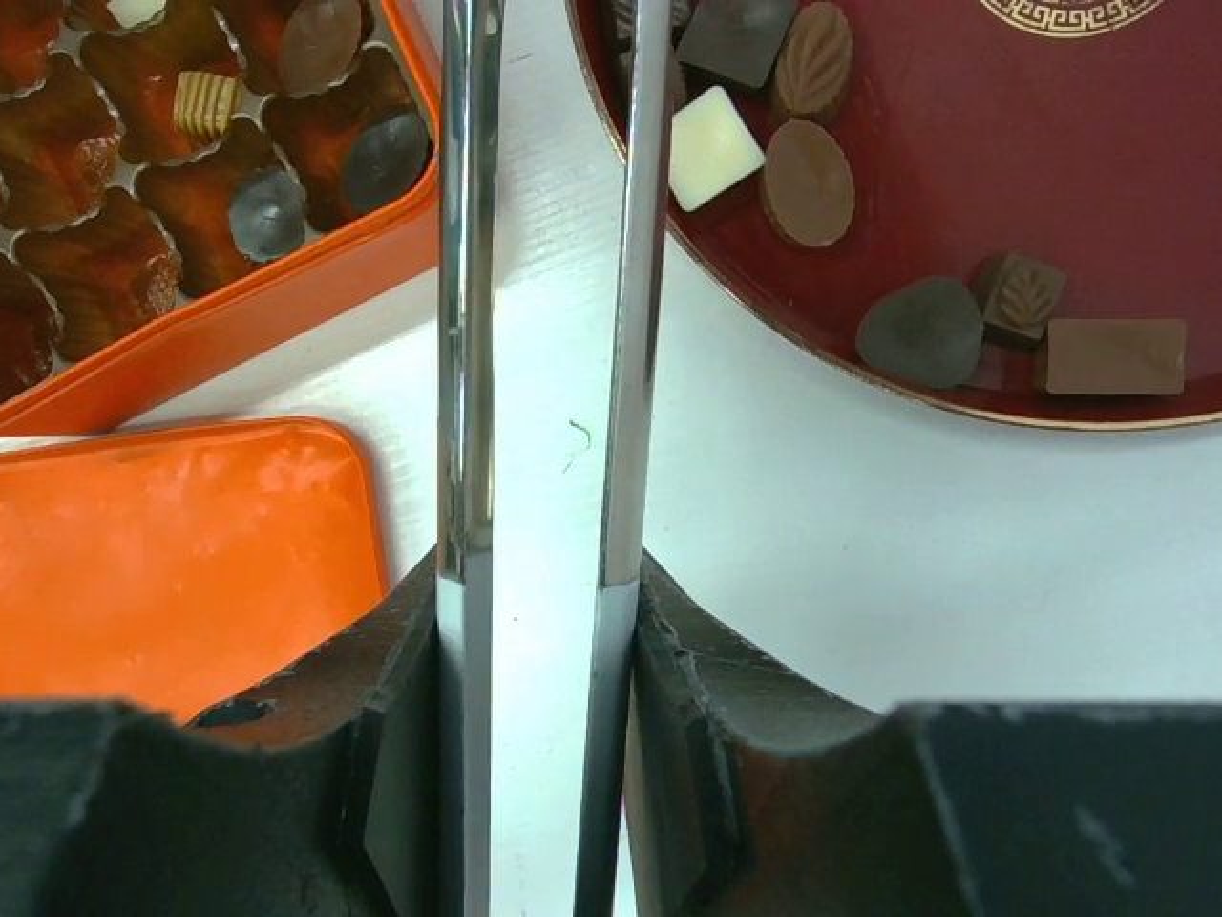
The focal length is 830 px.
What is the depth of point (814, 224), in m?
0.238
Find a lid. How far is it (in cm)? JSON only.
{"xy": [136, 564], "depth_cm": 29.2}
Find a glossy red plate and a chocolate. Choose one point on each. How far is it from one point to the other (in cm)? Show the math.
Glossy red plate: at (1114, 134), depth ≈ 24.1 cm
Chocolate: at (804, 186), depth ≈ 23.7 cm
Gap across the image ≈ 9.4 cm
Depth gap = 24.1 − 23.7 = 0.4 cm
Distance = √(gap across the image² + depth gap²) = √(9.4² + 0.4²) = 9.4 cm
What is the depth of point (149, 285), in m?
0.271
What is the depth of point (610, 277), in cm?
26.7
